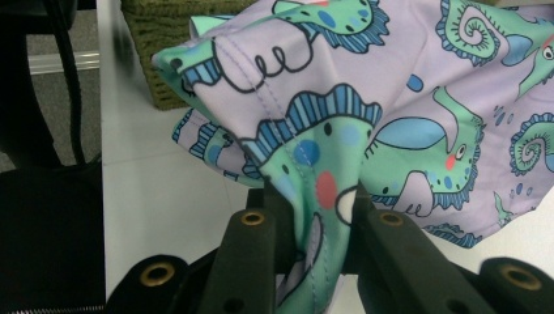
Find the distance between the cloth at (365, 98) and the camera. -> 0.082 m
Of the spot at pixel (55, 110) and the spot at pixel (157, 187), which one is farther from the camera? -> The spot at pixel (55, 110)
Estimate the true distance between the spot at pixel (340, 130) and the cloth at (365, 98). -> 0.012 m
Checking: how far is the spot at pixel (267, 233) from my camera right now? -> 0.065 m
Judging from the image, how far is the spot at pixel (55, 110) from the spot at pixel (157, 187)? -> 1.063 m
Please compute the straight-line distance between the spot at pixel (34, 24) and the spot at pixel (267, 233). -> 0.311 m
